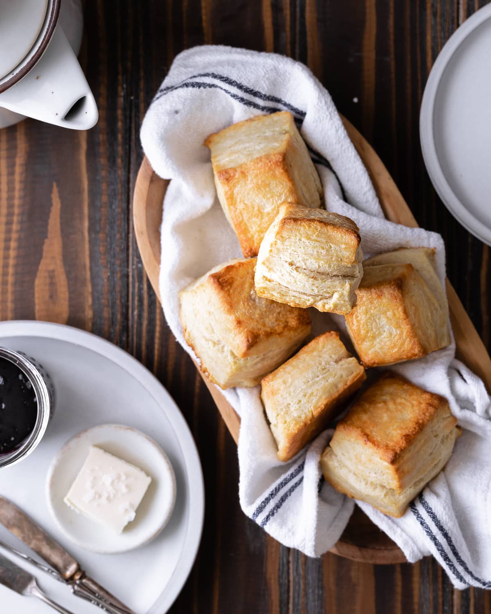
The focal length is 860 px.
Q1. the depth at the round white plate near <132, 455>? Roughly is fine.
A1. about 0.50 m

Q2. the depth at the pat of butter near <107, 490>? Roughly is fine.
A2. about 0.49 m

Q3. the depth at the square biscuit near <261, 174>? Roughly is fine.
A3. about 0.45 m

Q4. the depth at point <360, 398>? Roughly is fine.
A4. about 0.47 m

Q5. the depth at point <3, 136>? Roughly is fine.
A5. about 0.53 m

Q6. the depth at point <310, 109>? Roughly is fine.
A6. about 0.47 m

